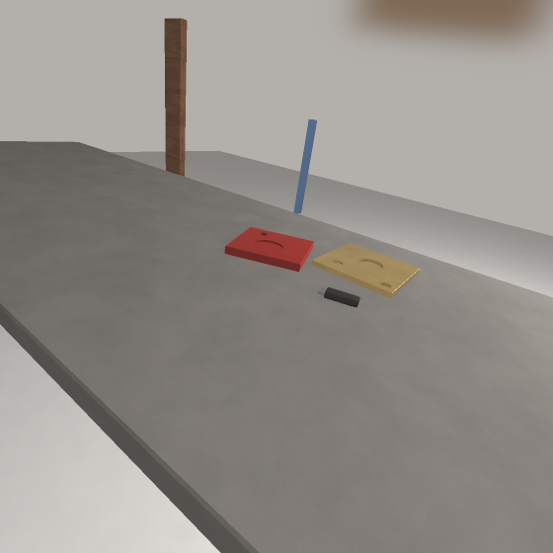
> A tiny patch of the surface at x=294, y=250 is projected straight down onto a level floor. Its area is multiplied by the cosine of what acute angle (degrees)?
0
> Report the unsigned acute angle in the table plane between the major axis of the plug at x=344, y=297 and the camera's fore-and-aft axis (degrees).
72
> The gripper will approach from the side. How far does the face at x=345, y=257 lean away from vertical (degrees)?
89
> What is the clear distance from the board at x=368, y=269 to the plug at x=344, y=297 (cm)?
4.4
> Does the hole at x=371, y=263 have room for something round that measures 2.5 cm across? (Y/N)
Y
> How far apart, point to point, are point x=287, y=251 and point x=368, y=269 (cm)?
11.9
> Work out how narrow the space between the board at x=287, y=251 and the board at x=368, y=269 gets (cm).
1.0
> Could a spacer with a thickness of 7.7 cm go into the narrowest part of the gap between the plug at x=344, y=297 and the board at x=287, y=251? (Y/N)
N
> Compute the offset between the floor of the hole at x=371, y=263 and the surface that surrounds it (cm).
0.5
